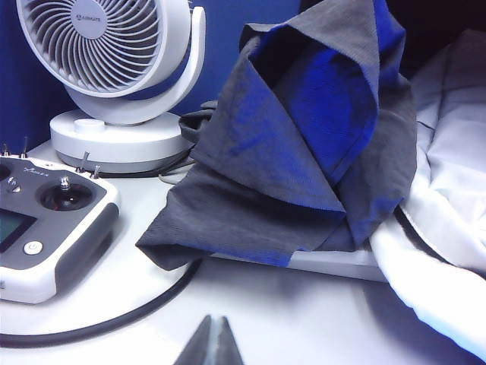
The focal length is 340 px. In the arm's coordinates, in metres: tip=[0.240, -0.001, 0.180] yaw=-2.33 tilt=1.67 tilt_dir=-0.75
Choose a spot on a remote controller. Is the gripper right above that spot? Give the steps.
Remote controller: at (46, 220)
Spot straight below the gripper: below the picture
Offset right in the picture: about -0.159 m
Offset up in the picture: about 0.191 m
Picture right, in the arm's axes = (cos(yaw), sin(yaw)) = (cos(-2.33), sin(-2.33)) = (-0.688, -0.725)
Picture up, in the arm's axes = (-sin(yaw), cos(yaw)) = (0.725, -0.688)
Move = offset right * picture right + offset up * picture up = -0.159 * (-0.688, -0.725) + 0.191 * (0.725, -0.688) = (0.248, -0.016) m
Target = tip + move = (0.240, -0.001) + (0.248, -0.016) = (0.488, -0.017) m
Length of the move = sqrt(0.248^2 + (-0.016)^2) = 0.249 m
Lined up (within 0.02 m)? 0.249 >= 0.02, so no
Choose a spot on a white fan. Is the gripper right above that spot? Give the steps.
White fan: at (114, 61)
Spot straight below the gripper: below the picture
Offset right in the picture: about -0.170 m
Offset up in the picture: about 0.398 m
Picture right, in the arm's axes = (cos(yaw), sin(yaw)) = (cos(-2.33), sin(-2.33)) = (-0.688, -0.725)
Picture up, in the arm's axes = (-sin(yaw), cos(yaw)) = (0.725, -0.688)
Move = offset right * picture right + offset up * picture up = -0.170 * (-0.688, -0.725) + 0.398 * (0.725, -0.688) = (0.406, -0.151) m
Target = tip + move = (0.240, -0.001) + (0.406, -0.151) = (0.646, -0.152) m
Length of the move = sqrt(0.406^2 + (-0.151)^2) = 0.433 m
Lined up (within 0.02 m)? 0.433 >= 0.02, so no
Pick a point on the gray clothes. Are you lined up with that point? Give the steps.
Gray clothes: at (304, 152)
Spot straight below the gripper: below the picture
Offset right in the picture: about 0.055 m
Offset up in the picture: about 0.197 m
Picture right, in the arm's axes = (cos(yaw), sin(yaw)) = (cos(-2.33), sin(-2.33)) = (-0.688, -0.725)
Picture up, in the arm's axes = (-sin(yaw), cos(yaw)) = (0.725, -0.688)
Move = offset right * picture right + offset up * picture up = 0.055 * (-0.688, -0.725) + 0.197 * (0.725, -0.688) = (0.105, -0.175) m
Target = tip + move = (0.240, -0.001) + (0.105, -0.175) = (0.345, -0.176) m
Length of the move = sqrt(0.105^2 + (-0.175)^2) = 0.204 m
Lined up (within 0.02 m)? 0.204 >= 0.02, so no
